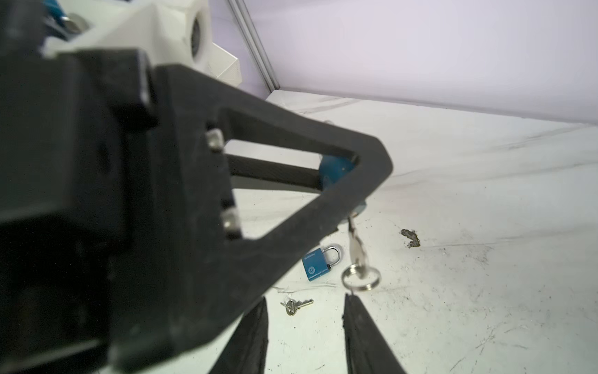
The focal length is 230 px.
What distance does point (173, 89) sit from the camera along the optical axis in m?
0.060

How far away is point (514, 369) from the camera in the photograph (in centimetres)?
24.8

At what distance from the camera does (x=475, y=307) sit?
0.933 feet

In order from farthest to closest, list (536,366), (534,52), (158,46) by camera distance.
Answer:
(534,52), (536,366), (158,46)

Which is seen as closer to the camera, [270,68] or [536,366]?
[536,366]

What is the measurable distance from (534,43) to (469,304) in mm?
365

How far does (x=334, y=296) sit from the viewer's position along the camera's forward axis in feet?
1.142

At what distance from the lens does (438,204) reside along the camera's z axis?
0.365 metres

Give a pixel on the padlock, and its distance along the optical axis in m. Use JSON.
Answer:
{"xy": [334, 169], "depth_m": 0.092}

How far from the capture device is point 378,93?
0.564 metres

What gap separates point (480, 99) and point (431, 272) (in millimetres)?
333

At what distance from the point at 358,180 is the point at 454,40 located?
461 mm

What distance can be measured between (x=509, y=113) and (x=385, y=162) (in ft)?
1.644

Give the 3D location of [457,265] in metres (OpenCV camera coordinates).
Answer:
(0.212, 0.098, 0.314)

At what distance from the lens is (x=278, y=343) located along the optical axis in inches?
13.42

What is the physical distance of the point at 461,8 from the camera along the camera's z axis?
1.150 feet

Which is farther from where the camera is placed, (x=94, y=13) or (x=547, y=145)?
(x=547, y=145)

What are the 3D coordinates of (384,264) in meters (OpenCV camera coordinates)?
(0.125, 0.105, 0.347)
